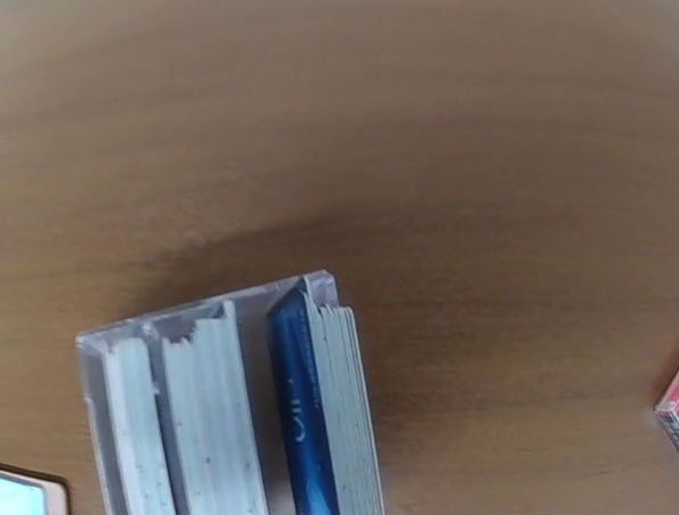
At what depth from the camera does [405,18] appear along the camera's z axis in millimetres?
244

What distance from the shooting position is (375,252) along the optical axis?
0.21 meters

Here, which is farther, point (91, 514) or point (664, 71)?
point (664, 71)

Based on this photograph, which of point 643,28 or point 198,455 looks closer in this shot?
point 198,455

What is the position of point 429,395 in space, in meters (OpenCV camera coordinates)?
(0.039, 0.058, 0.196)

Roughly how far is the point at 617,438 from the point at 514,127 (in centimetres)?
16.1

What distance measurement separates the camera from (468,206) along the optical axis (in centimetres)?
21.6

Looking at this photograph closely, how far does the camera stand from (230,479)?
13.0 cm

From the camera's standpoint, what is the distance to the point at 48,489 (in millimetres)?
185

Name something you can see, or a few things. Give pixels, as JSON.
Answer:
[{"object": "clear rack", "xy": [117, 351]}]

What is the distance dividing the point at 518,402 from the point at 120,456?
164 mm

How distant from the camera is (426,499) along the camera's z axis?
0.608 feet

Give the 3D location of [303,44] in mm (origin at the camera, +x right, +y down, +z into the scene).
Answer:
(-18, -117, 241)

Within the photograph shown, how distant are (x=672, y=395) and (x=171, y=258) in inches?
10.04

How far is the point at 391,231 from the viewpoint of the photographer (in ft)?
0.70

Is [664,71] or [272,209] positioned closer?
[272,209]

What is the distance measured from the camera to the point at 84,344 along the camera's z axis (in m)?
0.16

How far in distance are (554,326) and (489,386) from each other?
1.67 inches
